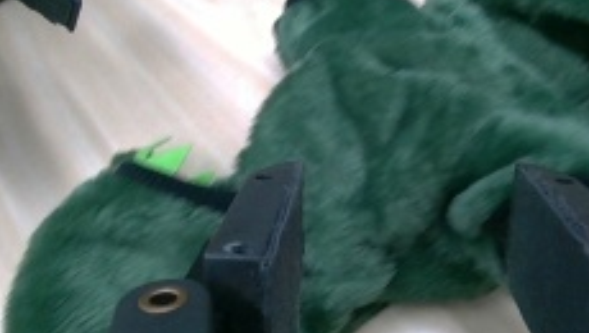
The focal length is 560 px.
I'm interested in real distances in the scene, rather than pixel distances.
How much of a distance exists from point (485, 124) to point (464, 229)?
30 millimetres

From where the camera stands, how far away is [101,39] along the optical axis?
0.29m

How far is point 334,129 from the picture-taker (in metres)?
0.18

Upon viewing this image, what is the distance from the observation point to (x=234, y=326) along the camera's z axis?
0.237ft

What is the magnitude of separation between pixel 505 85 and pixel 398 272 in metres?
0.07

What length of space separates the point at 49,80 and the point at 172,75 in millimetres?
63

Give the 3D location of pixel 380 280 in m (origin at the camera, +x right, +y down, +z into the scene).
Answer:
(0.026, 0.034, 0.163)

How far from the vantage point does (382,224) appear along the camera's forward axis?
16.1 cm

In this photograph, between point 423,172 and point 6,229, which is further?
point 6,229

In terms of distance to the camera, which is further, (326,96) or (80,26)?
(80,26)

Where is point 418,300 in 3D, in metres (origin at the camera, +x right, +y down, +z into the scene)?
(0.041, 0.044, 0.180)

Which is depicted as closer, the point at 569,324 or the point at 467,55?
the point at 569,324

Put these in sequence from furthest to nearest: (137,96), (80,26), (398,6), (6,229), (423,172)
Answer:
(80,26)
(137,96)
(6,229)
(398,6)
(423,172)

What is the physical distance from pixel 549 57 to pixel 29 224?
0.21 metres

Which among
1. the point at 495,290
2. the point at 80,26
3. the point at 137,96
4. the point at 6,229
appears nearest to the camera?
the point at 495,290

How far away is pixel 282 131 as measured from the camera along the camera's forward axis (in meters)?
0.18

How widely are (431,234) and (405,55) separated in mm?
64

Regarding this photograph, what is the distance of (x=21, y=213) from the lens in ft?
0.78

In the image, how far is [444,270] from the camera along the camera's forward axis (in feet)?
0.55

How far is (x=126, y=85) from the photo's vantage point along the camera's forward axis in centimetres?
26.7

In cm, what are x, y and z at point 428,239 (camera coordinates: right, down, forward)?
(4.0, 2.2, 16.2)

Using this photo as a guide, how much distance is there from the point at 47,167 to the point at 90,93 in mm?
42

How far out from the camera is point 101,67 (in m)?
0.28
